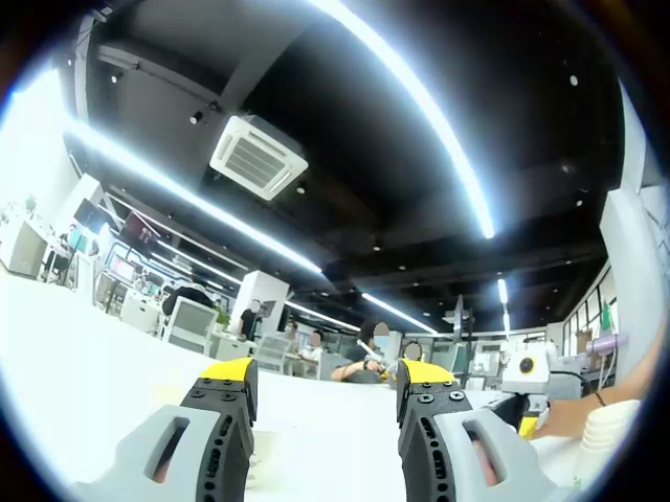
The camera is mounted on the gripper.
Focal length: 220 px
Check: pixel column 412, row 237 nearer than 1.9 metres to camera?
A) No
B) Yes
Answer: A) No
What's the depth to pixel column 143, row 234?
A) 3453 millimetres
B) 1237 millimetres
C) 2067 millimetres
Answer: C) 2067 millimetres
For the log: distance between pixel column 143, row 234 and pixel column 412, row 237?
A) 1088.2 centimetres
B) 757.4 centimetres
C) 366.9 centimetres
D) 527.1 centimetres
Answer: C) 366.9 centimetres
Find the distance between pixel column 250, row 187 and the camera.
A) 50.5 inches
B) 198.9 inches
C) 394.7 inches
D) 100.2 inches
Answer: D) 100.2 inches
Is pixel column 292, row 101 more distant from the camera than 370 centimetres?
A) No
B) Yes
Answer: A) No
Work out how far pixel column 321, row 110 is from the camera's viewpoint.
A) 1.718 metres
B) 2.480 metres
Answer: A) 1.718 metres
